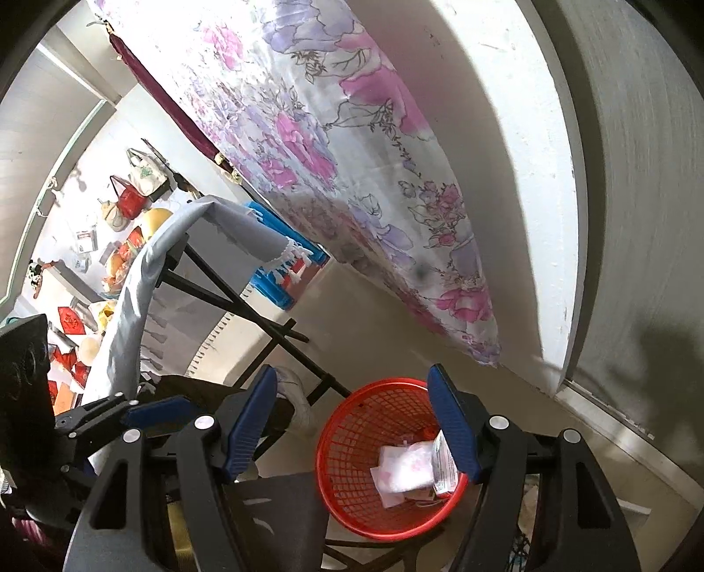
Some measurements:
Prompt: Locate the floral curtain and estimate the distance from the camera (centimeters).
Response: (x=352, y=145), 17 cm

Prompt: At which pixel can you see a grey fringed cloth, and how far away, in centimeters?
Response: (x=132, y=282), 24 cm

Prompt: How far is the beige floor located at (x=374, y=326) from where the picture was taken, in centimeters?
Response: about 100 cm

